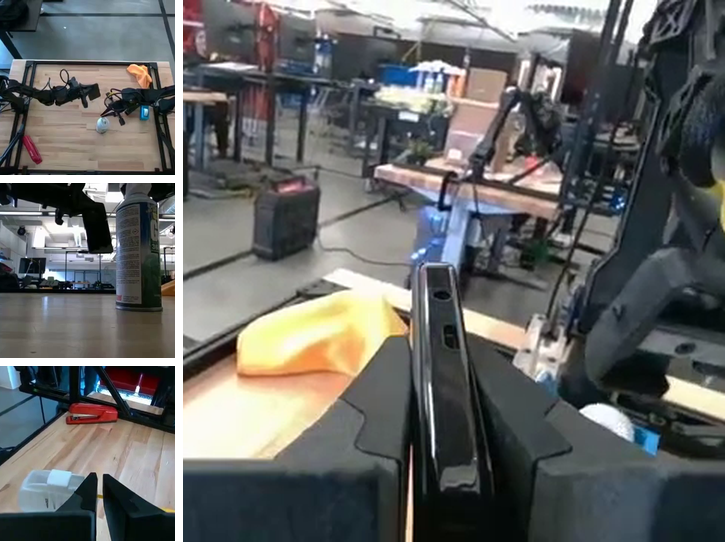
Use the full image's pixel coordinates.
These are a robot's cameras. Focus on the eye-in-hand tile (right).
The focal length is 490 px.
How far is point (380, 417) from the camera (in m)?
0.07
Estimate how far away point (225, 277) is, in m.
2.70
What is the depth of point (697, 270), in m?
0.14
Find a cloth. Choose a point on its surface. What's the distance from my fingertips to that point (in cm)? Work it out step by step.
Where the fingertips would meet: at (428, 361), depth ≈ 11.0 cm
Cloth: at (316, 331), depth ≈ 54.0 cm
Ahead = object depth − fingertip depth = 54.0 − 11.0 = 43.0 cm
Right of the fingertips ≈ -8.5 cm
Down from the fingertips ≈ 4.3 cm
Straight-line distance = √(ahead² + right² + down²) = √(43.0² + (-8.5)² + 4.3²) = 44.0 cm
